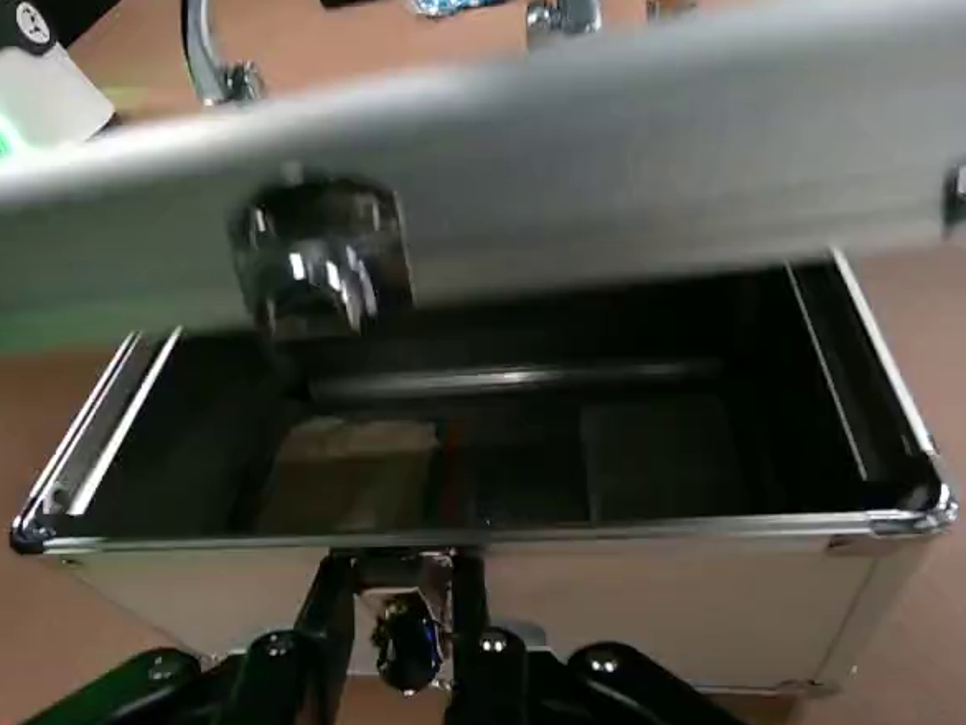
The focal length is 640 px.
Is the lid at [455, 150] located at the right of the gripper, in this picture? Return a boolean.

true

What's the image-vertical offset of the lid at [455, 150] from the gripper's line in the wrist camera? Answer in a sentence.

The lid at [455, 150] is 3.9 in up.

